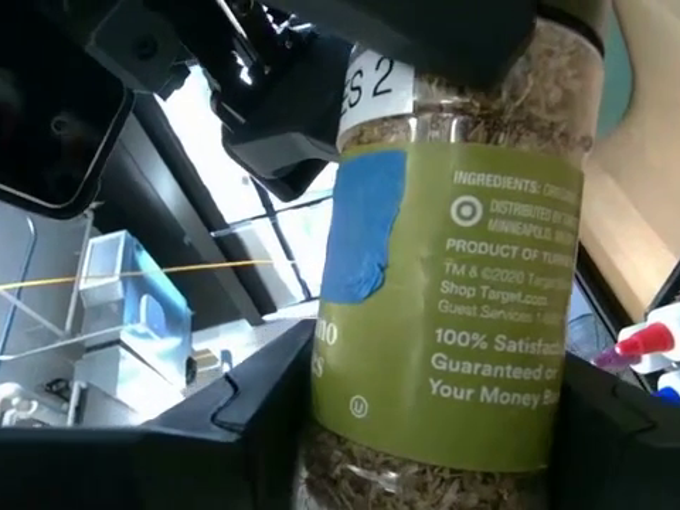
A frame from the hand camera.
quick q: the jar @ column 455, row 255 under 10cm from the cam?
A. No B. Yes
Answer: B.
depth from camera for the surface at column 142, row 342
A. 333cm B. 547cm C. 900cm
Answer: A.
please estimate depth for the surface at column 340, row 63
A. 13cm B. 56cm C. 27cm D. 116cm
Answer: A.
